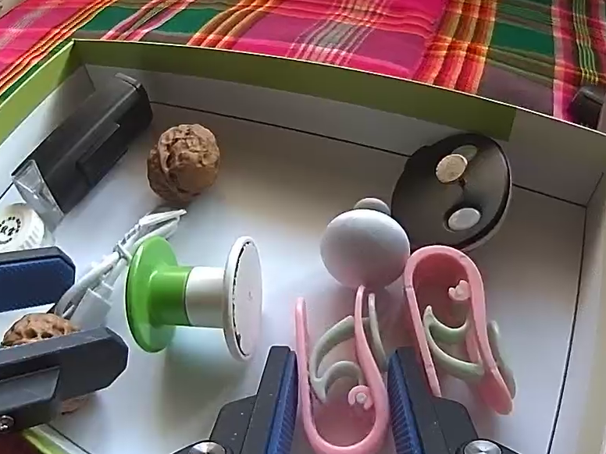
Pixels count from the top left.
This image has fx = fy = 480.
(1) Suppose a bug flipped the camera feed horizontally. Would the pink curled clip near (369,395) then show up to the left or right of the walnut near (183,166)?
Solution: left
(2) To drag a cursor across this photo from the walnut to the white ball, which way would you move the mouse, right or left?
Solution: right
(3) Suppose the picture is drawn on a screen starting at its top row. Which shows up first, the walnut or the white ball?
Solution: the walnut
